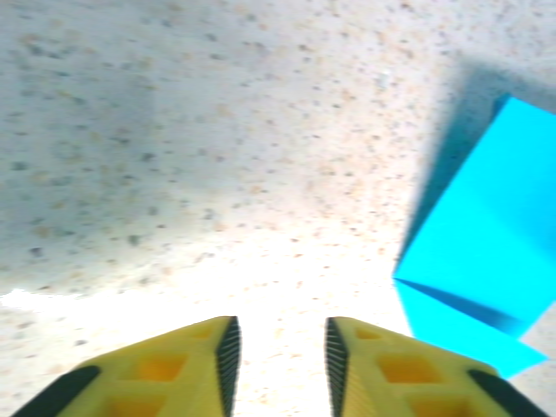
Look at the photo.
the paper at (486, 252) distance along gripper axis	7.9 cm
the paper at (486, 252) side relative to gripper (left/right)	right
